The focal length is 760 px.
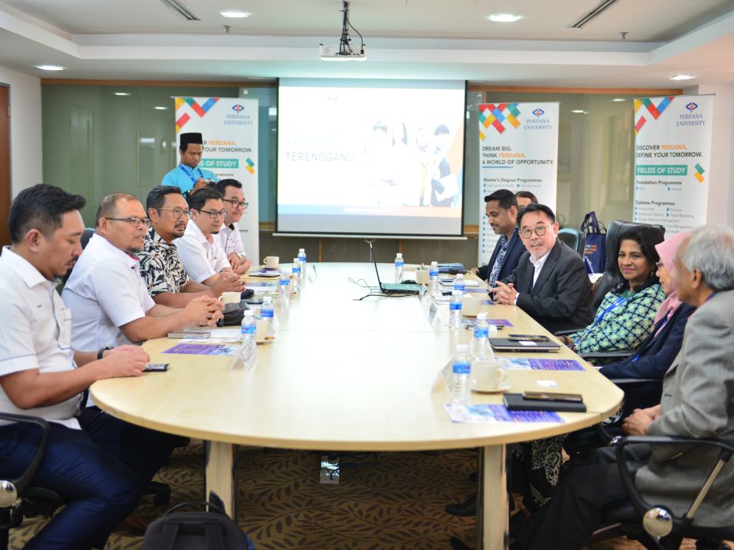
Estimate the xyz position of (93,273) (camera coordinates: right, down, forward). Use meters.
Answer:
(-1.08, 0.00, 3.04)

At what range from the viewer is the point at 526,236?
4.41 m

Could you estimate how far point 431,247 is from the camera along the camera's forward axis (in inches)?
370

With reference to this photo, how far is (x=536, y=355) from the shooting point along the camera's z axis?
2.82 metres

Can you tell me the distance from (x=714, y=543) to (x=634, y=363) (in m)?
0.78

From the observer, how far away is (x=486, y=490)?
6.83 ft

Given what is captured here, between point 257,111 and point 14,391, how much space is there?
7.16 metres

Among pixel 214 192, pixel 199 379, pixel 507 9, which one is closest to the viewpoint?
pixel 199 379

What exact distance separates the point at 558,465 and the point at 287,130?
6854 mm

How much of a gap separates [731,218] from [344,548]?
7792 millimetres

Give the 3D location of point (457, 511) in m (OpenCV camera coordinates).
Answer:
(0.38, 1.00, 3.22)

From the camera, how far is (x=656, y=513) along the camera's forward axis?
201 cm

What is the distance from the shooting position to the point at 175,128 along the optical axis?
954cm

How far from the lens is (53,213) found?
2.45m

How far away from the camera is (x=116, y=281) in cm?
307

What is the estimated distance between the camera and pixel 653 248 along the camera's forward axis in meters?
3.15

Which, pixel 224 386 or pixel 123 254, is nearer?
pixel 224 386

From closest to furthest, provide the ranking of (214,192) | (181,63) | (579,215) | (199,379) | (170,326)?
(199,379) < (170,326) < (214,192) < (181,63) < (579,215)

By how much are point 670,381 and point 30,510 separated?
200cm

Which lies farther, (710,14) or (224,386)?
(710,14)

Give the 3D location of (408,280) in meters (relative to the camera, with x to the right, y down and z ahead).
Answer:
(0.28, 0.04, 5.21)

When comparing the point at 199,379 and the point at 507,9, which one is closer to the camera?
the point at 199,379

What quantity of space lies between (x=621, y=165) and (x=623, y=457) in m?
8.10
